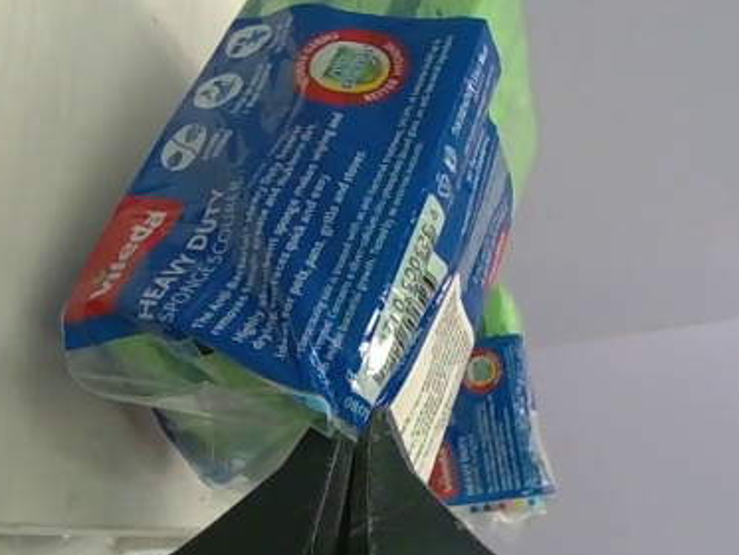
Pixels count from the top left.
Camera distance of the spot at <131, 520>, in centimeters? 17.6 cm.
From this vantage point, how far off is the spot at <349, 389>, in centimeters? 12.2 cm.
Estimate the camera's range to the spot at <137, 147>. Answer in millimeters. 202 mm.
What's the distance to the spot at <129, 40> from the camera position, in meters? 0.207 m.
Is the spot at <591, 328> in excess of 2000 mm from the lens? No.
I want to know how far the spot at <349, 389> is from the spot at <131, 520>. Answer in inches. 3.3 in.
